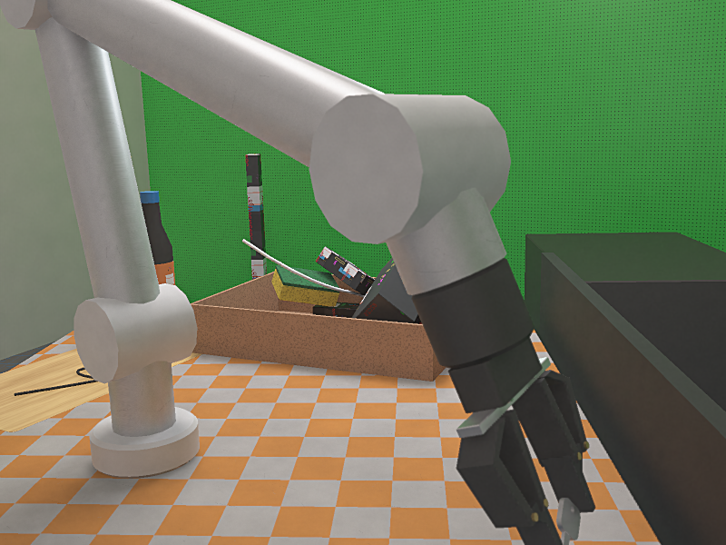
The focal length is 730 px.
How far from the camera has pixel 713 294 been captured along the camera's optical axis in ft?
6.71

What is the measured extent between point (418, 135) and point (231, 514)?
1.361ft

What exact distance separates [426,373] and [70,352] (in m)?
0.55

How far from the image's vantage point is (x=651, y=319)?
2071 millimetres

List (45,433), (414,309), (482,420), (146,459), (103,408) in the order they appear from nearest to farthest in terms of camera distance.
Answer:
(482,420) < (146,459) < (45,433) < (103,408) < (414,309)

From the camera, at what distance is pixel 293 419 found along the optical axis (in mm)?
848

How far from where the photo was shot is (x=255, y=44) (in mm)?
508

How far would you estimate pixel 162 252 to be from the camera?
119.8cm

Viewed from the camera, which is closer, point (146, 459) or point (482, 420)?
point (482, 420)

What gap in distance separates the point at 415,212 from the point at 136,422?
458 millimetres

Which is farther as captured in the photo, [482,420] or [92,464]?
[92,464]

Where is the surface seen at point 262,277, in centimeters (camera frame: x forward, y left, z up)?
(127.5, 17.4, -0.9)

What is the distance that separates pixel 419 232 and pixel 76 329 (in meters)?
0.45

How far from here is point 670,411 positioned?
64.0 cm

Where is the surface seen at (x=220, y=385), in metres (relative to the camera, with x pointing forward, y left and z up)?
(0.963, 0.187, -0.149)

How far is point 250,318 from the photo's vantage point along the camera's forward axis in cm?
105.2

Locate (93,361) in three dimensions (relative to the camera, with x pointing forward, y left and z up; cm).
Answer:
(71.3, 26.3, -8.6)

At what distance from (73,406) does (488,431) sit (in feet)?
2.17

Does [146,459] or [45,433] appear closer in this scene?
[146,459]

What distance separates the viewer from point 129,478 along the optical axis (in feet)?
2.34

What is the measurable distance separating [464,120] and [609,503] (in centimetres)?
40.3

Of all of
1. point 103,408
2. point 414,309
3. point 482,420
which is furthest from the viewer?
point 414,309

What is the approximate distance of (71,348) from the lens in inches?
45.05
